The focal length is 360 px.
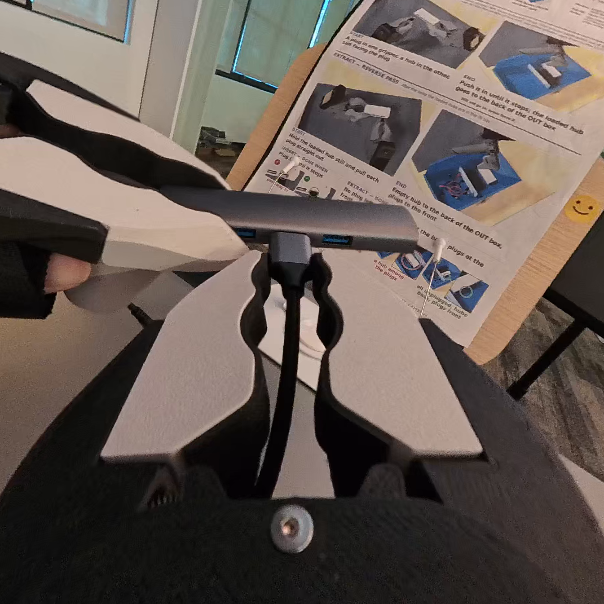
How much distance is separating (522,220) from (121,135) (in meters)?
0.330

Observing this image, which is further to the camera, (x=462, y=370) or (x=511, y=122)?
(x=511, y=122)

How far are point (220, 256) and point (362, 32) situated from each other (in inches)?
14.73

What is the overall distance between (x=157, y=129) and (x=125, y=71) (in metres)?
0.486

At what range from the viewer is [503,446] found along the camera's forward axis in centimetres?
6.7

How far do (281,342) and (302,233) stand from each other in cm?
34.2

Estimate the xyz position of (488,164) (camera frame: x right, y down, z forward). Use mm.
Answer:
(175, -131, 333)

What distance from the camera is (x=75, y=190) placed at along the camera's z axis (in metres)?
0.104

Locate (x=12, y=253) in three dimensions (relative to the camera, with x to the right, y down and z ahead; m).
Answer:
(-0.085, -0.015, 0.104)

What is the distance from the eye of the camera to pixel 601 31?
0.337 meters

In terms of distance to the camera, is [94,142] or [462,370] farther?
[94,142]

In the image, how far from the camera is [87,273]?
0.398 ft

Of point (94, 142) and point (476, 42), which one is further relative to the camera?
point (476, 42)

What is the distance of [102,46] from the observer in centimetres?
258.9

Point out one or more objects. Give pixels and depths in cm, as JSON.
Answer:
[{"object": "grey USB plug", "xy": [288, 250], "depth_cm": 13.3}]

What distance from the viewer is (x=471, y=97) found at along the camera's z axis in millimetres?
338

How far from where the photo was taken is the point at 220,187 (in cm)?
15.7

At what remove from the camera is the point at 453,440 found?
0.224 feet
